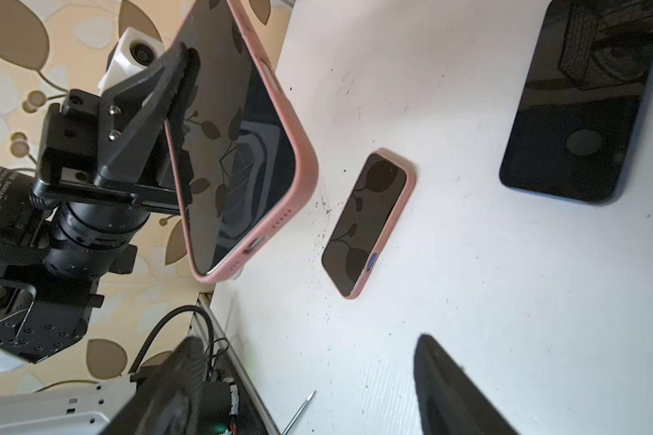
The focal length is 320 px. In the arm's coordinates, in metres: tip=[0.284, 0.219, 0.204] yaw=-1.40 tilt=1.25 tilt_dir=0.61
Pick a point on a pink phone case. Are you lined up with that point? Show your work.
Pink phone case: at (300, 191)
Going straight down, the gripper lands at: (551, 369)
Gap right in the image: about 0.013 m, ignoring height (the point only appears left of the landing spot because of the viewpoint)
Gap up in the image: about 0.043 m
Image right, in the arm's axes = (cos(yaw), sin(yaw)) = (cos(-1.40), sin(-1.40)) = (0.170, -0.985)
Image up, in the arm's axes = (-sin(yaw), cos(yaw)) = (0.985, 0.170)
Move = gap right * image right + gap up * image up = 0.013 * (0.170, -0.985) + 0.043 * (0.985, 0.170) = (0.045, -0.005) m
Goal = tip + move = (0.284, 0.219) + (0.045, -0.005) = (0.329, 0.214) m
Distance to move = sqrt(0.045^2 + (-0.005)^2) = 0.045 m
Lined up (within 0.02 m)? 0.045 >= 0.02, so no
